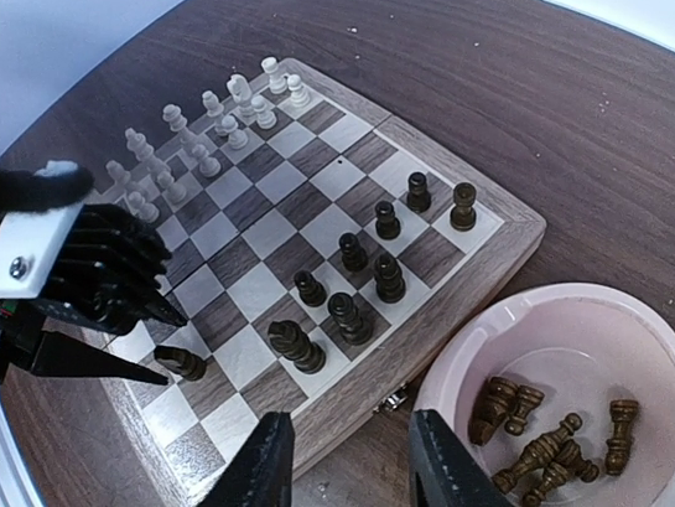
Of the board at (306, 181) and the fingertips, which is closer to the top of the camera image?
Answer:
The board at (306, 181)
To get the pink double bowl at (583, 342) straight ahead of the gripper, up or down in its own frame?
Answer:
Down
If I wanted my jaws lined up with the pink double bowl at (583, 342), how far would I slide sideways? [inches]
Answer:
Right 5.3 inches
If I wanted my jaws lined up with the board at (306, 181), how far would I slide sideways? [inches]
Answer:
Left 1.1 inches
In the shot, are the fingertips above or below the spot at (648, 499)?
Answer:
Above
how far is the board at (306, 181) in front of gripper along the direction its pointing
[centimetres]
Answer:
21.6 centimetres
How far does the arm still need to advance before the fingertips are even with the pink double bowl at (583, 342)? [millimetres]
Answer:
95 millimetres
